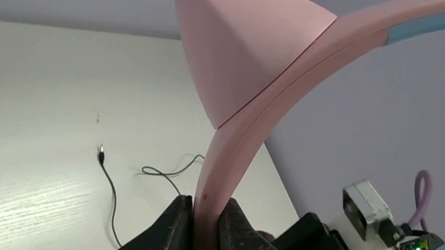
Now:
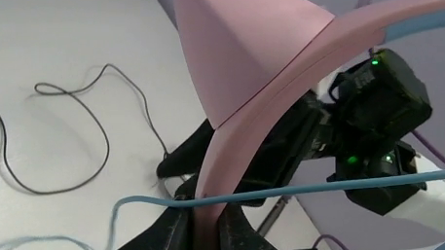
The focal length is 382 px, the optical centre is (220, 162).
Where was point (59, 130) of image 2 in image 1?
[153, 204]
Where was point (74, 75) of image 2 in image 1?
[171, 160]
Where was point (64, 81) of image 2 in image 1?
[163, 164]
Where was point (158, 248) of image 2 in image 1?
on the gripper
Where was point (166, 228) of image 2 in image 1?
on the gripper
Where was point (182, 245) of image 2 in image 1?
on the gripper
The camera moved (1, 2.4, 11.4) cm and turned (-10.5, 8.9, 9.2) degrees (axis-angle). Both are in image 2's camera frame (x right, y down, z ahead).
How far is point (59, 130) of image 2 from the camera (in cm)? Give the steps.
Match in image 1: (153, 204)
Lens distortion: small
Corrected for the turn = (153, 204) rotated by (10.5, -8.9, -9.2) degrees = (93, 150)
Parallax in x = 93 − 59 = 34 px
Pixels from centre = 93 − 220 = -127 px
Depth = (focal length × move right − pixels from centre × move ahead) ÷ parallax = (382 × 1 − (-127) × 11.4) ÷ 34 = (382 − (-1447.8)) ÷ 34 = 1829.8 ÷ 34 = 53.8 cm
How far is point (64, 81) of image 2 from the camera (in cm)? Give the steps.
Match in image 1: (163, 164)
Lens distortion: small
Corrected for the turn = (163, 164) rotated by (10.5, -8.9, -9.2) degrees = (95, 107)
Parallax in x = 95 − 64 = 31 px
Pixels from centre = 95 − 220 = -125 px
Depth = (focal length × move right − pixels from centre × move ahead) ÷ parallax = (382 × 1 − (-125) × 11.4) ÷ 31 = (382 − (-1425)) ÷ 31 = 1807 ÷ 31 = 58.3 cm
